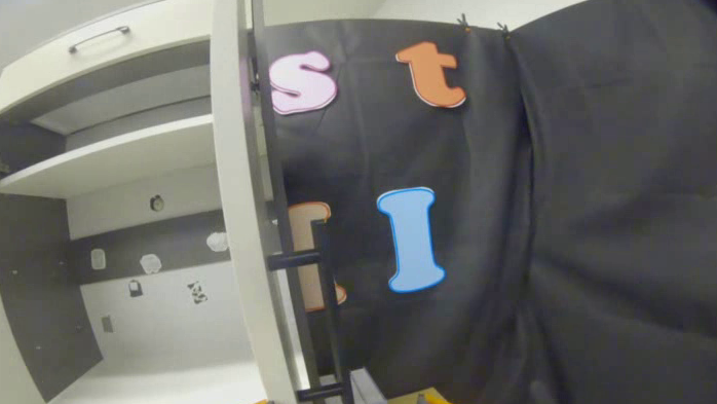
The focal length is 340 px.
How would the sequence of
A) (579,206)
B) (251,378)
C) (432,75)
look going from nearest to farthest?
(251,378) < (579,206) < (432,75)

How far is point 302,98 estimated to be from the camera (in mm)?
810

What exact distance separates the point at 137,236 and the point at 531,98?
110.8cm

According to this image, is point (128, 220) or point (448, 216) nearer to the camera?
point (128, 220)

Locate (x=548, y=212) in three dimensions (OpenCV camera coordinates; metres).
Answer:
(0.546, 0.007, 0.841)

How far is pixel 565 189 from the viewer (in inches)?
30.65

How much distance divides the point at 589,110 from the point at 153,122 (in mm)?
980

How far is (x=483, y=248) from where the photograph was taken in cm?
86.0

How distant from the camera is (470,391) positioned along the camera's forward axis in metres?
0.876

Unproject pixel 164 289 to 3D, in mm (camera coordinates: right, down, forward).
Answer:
(-381, 177, 541)

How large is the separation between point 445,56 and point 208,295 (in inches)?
37.30

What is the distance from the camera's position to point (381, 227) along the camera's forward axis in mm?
836

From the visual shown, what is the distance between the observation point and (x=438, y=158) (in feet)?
2.853

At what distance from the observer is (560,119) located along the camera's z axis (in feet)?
2.552

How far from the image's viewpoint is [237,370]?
1.701 feet

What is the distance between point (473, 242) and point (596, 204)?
0.367 metres

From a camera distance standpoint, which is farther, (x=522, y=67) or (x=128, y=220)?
(x=522, y=67)

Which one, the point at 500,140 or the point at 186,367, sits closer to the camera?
the point at 186,367

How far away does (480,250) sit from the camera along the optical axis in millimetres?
861

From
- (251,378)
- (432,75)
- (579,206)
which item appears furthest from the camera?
(432,75)

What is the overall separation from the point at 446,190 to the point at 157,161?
69.3 centimetres

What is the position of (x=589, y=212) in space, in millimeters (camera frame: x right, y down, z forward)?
(592, -6, 700)

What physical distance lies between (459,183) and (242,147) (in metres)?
0.803
